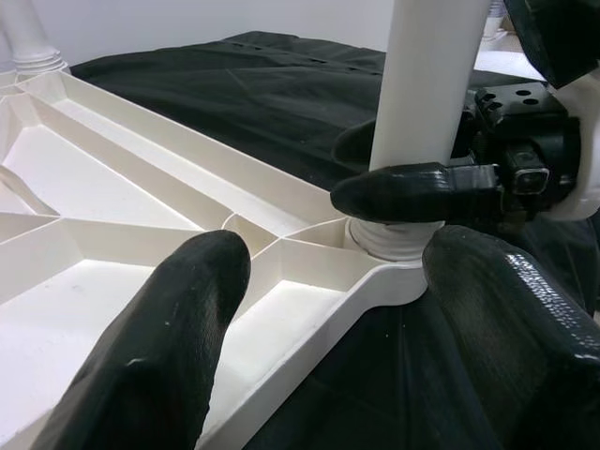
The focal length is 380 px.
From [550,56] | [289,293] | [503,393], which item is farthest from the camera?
[289,293]

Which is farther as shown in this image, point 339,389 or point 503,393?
point 339,389

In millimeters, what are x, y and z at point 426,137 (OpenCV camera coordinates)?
(55, -39, 167)

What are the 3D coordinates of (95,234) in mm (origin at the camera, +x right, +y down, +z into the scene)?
(-111, 5, 203)

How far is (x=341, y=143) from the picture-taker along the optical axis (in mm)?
224

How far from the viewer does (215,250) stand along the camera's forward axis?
3.33 inches

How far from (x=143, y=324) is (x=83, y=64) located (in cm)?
52.6

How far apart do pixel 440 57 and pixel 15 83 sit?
1.482 ft

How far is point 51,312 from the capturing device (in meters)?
0.183

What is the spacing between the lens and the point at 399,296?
198mm

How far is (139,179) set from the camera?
0.279 metres

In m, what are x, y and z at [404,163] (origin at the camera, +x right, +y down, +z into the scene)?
(0.047, -0.028, 0.173)

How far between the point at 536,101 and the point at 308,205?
131 millimetres

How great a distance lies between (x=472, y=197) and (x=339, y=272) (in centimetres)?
7.3

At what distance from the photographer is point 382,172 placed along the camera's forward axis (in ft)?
0.554

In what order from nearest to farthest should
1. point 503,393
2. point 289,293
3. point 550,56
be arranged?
point 503,393 → point 550,56 → point 289,293

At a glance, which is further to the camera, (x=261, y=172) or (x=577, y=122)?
(x=261, y=172)

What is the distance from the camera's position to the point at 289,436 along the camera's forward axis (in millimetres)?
149

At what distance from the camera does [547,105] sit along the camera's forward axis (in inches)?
6.33

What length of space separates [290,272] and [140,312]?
0.476 ft

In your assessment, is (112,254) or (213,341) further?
(112,254)

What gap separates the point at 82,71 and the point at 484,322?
21.52 inches

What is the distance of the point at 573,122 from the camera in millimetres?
155
